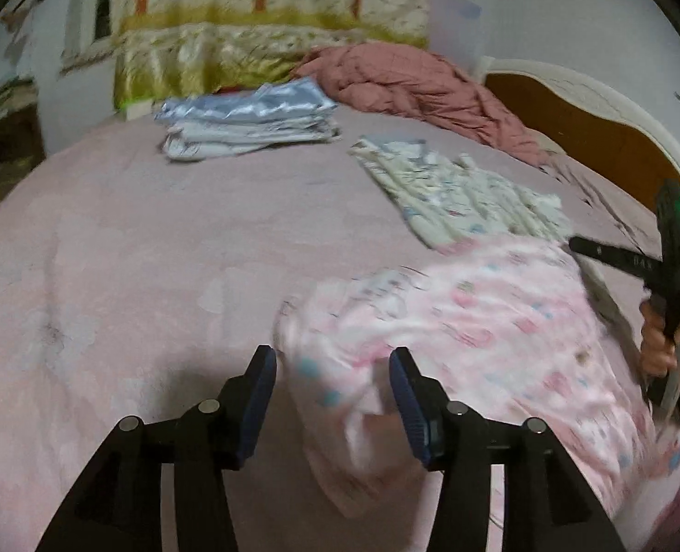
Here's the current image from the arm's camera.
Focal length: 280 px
relative depth the surface at [354, 176] wrt the surface at [88, 271] - 19.9 centimeters
the surface at [150, 110] camera distance - 68.1 centimeters
depth at the surface at [549, 210] - 41.8 centimeters
distance camera to the surface at [123, 111] - 67.0 centimeters
camera depth of the surface at [379, 93] - 87.0 centimeters
